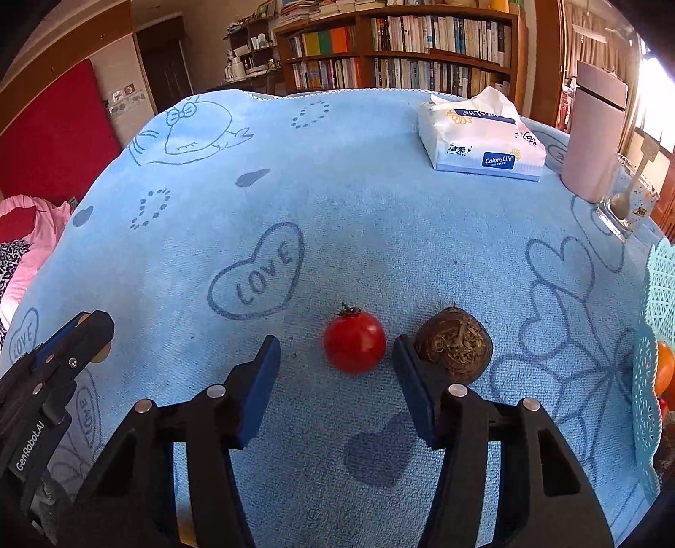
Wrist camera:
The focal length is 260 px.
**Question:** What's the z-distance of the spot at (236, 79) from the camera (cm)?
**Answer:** Close to 177.1 cm.

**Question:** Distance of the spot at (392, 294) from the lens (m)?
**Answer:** Around 0.143 m.

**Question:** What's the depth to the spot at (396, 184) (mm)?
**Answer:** Looks like 202 mm.

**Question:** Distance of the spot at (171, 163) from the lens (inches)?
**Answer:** 10.4 in, roughly.

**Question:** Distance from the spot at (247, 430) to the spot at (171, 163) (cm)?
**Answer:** About 33.1 cm, straight-line.

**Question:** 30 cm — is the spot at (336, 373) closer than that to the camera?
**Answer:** yep

